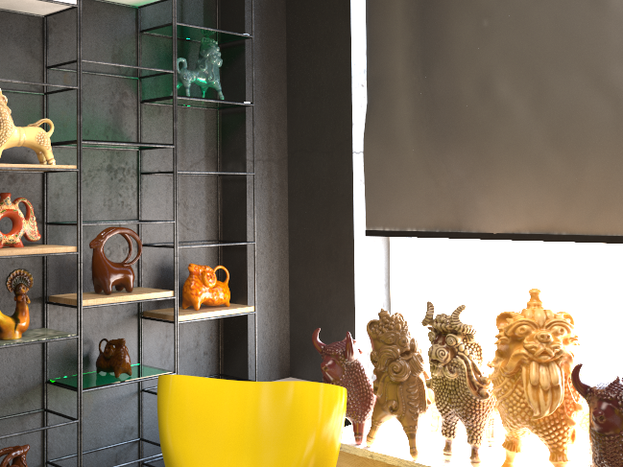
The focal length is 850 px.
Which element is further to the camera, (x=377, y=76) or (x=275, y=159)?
(x=275, y=159)

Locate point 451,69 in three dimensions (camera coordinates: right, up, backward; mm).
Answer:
(609, 716, -3707)

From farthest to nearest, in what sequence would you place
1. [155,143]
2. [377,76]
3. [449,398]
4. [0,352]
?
[377,76]
[155,143]
[0,352]
[449,398]

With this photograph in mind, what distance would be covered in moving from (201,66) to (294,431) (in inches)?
76.9

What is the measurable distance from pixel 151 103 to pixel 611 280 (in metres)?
2.17

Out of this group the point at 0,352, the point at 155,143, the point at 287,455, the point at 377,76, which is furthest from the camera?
the point at 377,76

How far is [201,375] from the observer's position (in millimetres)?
4248

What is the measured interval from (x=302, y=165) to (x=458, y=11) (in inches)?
44.9

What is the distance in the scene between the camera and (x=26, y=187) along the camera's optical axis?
3.50 metres

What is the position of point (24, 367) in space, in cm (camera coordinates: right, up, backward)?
(-120, -56, -352)

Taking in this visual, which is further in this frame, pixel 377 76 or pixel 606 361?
pixel 377 76

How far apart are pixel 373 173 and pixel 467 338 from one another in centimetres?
121

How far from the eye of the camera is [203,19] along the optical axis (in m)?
4.20

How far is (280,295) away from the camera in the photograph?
14.4ft

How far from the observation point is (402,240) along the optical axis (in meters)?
4.34

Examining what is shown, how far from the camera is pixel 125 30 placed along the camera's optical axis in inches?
152

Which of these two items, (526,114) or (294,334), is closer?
(526,114)

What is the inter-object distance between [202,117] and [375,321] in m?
1.54

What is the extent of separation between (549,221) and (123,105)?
193cm

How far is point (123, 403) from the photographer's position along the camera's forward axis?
3.91 meters

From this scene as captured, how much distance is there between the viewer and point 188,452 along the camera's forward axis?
111 inches

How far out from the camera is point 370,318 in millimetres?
4240

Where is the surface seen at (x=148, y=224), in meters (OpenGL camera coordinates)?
(-0.77, 0.04, -3.98)
